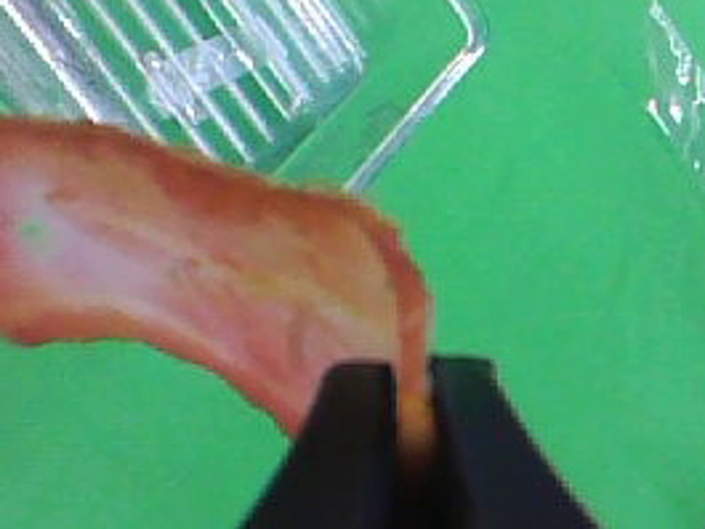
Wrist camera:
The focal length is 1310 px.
Operator: Find the depth of the point at (190,134). In centimetres, please.
Robot: 38.3 centimetres.
Operator: Find the depth of the point at (54,19). In centimetres, please.
Robot: 36.0 centimetres.
Operator: Find the depth of the point at (522,437). In centimetres, please.
Robot: 10.3 centimetres.
Operator: Find the depth of the point at (586,525). In centimetres, please.
Robot: 9.0 centimetres.
Operator: Find the depth of the point at (517,453). In centimetres, please.
Robot: 10.0 centimetres.
Operator: Find the depth of the point at (158,89). In centimetres, please.
Robot: 37.9 centimetres.
